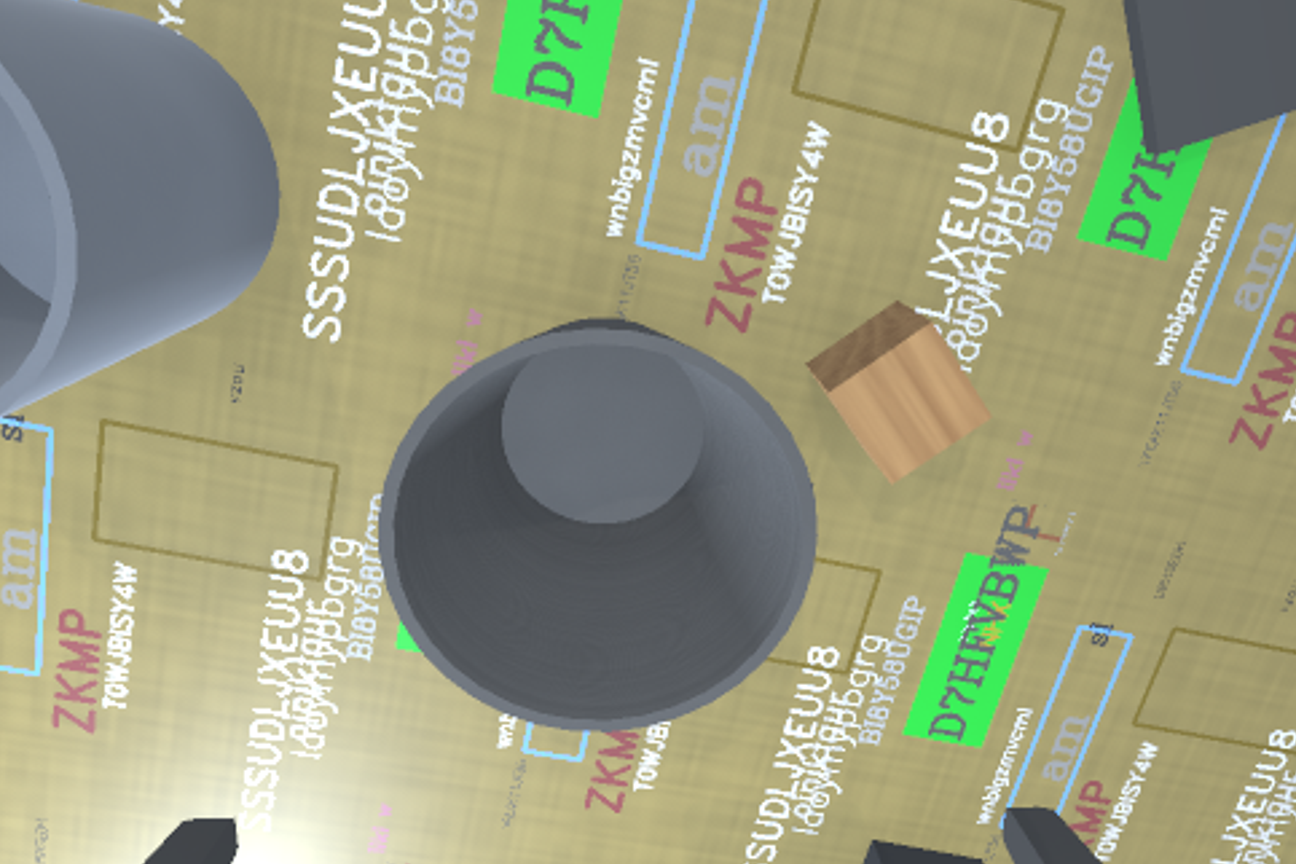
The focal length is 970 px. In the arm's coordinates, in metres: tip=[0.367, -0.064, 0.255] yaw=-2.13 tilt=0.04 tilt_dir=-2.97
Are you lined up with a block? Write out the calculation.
Block: at (900, 390)
Going straight down, the gripper lands at: (616, 409)
Error right in the image ~ 0.071 m
Error up in the image ~ 0.013 m
Image right, in the arm's axes = (cos(yaw), sin(yaw)) = (cos(-2.13), sin(-2.13)) = (-0.531, -0.848)
Image up, in the arm's axes = (-sin(yaw), cos(yaw)) = (0.848, -0.531)
Move = error right * image right + error up * image up = 0.071 * (-0.531, -0.848) + 0.013 * (0.848, -0.531) = (-0.027, -0.067) m
New position = tip + move = (0.367, -0.064) + (-0.027, -0.067) = (0.340, -0.131) m
Distance to move = sqrt((-0.027)**2 + (-0.067)**2) = 0.072 m
Lined up (within 0.02 m)? 0.072 >= 0.02, so no
